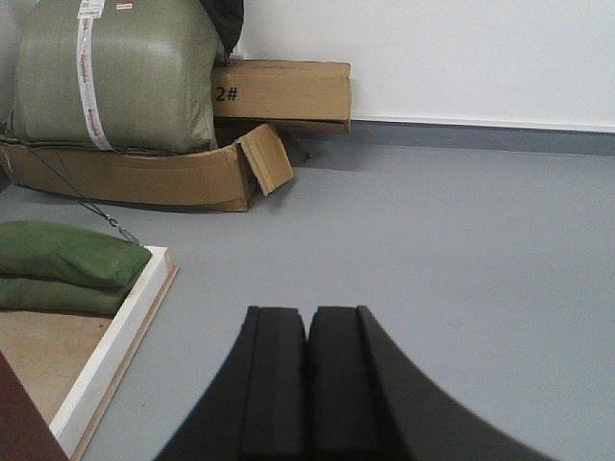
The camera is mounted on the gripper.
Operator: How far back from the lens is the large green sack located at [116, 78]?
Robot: 145.1 centimetres.
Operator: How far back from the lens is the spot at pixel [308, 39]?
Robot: 187.6 centimetres.
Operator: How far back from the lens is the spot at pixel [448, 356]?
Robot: 120.1 centimetres.
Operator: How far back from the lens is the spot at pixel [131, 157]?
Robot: 155.4 centimetres.
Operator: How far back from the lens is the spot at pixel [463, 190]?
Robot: 179.3 centimetres.
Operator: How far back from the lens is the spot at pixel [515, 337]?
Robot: 124.7 centimetres.
